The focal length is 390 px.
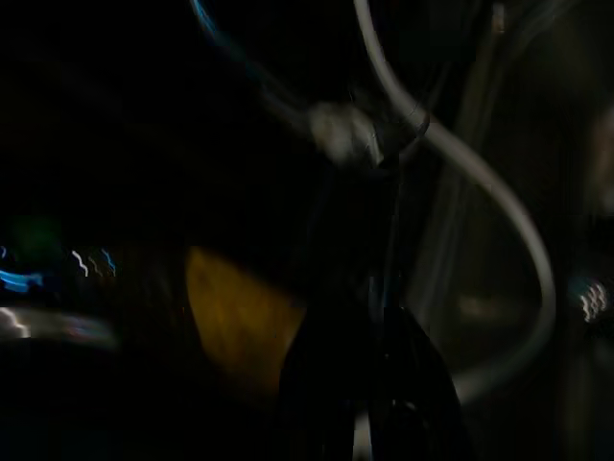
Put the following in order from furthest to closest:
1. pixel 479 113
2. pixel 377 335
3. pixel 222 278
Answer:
pixel 479 113, pixel 222 278, pixel 377 335

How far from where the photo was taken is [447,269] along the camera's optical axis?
0.350 m

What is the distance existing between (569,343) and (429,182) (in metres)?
0.210

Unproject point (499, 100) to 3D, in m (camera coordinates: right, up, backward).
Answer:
(0.206, 0.141, -0.432)

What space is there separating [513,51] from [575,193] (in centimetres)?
17.7

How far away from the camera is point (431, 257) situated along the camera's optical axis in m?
0.349

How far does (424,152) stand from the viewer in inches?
15.30

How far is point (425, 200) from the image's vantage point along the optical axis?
0.371m

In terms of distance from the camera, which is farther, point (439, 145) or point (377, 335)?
point (439, 145)

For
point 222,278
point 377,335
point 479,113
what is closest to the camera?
point 377,335

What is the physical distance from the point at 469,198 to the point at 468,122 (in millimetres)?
90

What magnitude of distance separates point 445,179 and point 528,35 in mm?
223

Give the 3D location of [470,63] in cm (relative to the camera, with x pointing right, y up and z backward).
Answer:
(18.0, 18.7, -44.5)

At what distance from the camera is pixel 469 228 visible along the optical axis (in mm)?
370

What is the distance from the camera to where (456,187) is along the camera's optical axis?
378 mm

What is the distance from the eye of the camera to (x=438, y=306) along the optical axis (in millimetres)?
336

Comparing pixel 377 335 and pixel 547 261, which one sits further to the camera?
pixel 547 261

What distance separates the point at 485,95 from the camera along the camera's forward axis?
42.9cm

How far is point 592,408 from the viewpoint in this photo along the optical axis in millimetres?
361

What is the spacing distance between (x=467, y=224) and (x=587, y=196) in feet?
0.594

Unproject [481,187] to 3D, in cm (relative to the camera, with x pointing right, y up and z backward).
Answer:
(16.6, 4.0, -38.5)

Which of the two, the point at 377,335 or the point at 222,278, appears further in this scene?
the point at 222,278

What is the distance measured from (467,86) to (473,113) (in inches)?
1.41
